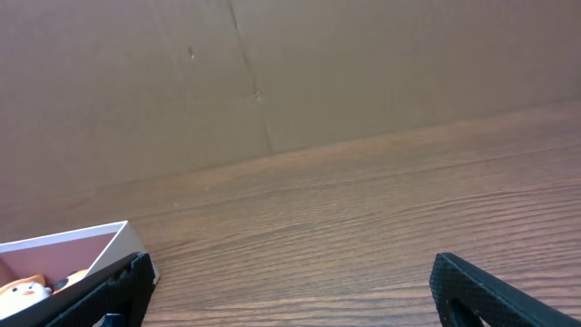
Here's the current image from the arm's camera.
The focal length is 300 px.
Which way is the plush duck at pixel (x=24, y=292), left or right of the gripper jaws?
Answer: Left.
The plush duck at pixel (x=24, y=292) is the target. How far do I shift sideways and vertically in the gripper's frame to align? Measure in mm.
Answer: 310 mm left, 210 mm down.
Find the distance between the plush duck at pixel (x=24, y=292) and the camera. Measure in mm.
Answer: 343 mm.
